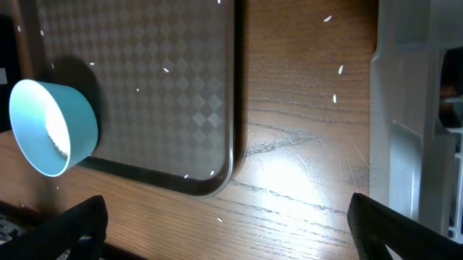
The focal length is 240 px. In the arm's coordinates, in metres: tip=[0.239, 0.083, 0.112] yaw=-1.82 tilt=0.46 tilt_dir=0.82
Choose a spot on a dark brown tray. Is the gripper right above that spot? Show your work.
Dark brown tray: at (142, 53)
Where the gripper would land: (287, 140)
Gap right in the image ≈ -0.156 m
Gap up in the image ≈ 0.080 m
Image right, in the arm's axes = (cos(yaw), sin(yaw)) = (cos(-1.82), sin(-1.82)) = (-0.247, -0.969)
Image up, in the arm's axes = (-sin(yaw), cos(yaw)) = (0.969, -0.247)
Move = gap right · image right + gap up · image up = -0.156 · (-0.247, -0.969) + 0.080 · (0.969, -0.247) = (0.116, 0.131) m
Goal = tip + move = (0.239, 0.083) + (0.116, 0.131) = (0.355, 0.214) m
Distance to move = √(0.116² + 0.131²) = 0.175 m
Lined up (within 0.02 m)? 0.175 ≥ 0.02, so no
